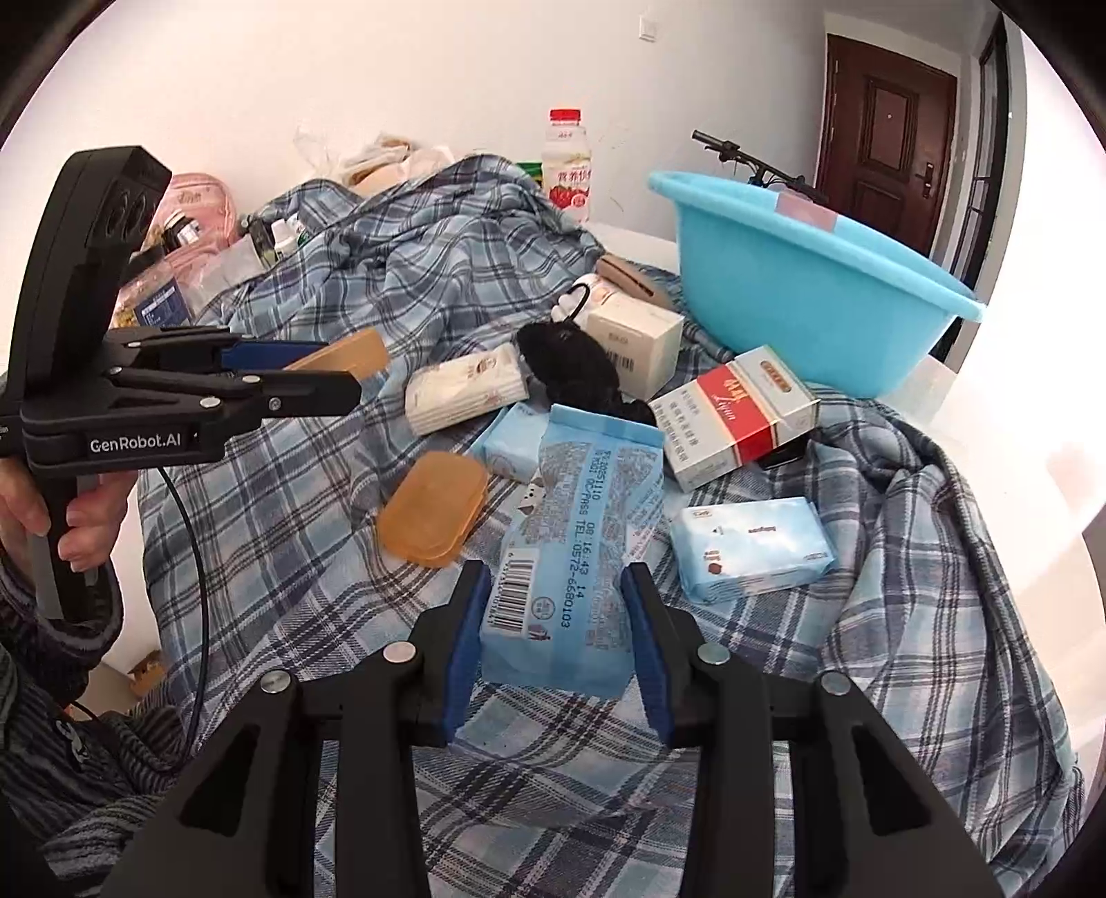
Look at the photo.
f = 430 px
Does the lid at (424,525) fail to be farther from the lens than the light blue tissue pack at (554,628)?
Options: no | yes
no
Suppose one were moved onto the camera's line of sight to the other, both keeping their distances. Which of the lid or the light blue tissue pack would do the blocking?
Options: the lid | the light blue tissue pack
the light blue tissue pack
